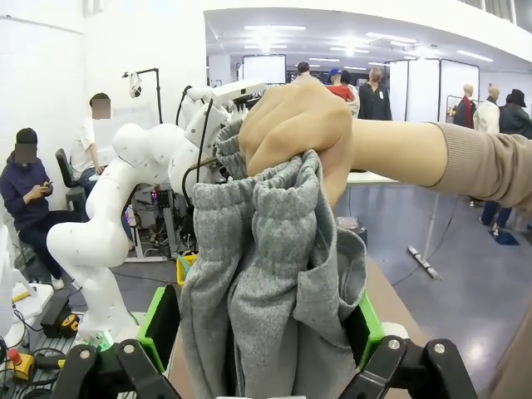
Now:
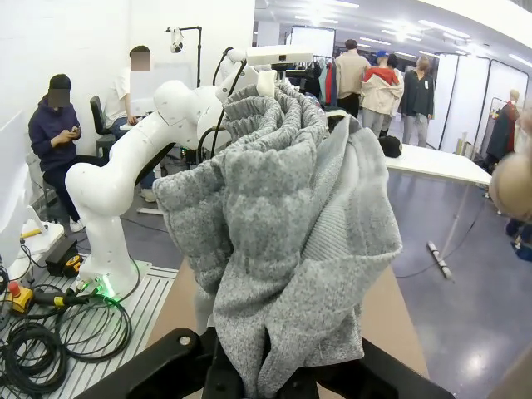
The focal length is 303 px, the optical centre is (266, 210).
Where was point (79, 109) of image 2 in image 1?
[46, 163]
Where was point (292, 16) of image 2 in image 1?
[241, 46]
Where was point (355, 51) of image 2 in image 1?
[308, 73]
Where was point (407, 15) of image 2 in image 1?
[354, 29]
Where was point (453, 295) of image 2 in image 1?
[442, 293]
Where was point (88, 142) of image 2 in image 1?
[58, 196]
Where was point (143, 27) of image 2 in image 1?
[98, 74]
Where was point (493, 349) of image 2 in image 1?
[491, 335]
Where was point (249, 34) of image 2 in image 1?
[203, 70]
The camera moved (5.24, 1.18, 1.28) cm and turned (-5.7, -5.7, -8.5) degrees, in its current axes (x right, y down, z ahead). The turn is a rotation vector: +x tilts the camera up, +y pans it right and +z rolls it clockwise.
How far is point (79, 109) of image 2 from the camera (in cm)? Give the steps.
In image 1: (46, 163)
Lens distortion: too large to triangulate
Depth by eye ≈ 273.4 cm
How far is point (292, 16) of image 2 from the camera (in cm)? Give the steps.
In image 1: (241, 46)
Lens distortion: too large to triangulate
Depth by eye ≈ 530.0 cm
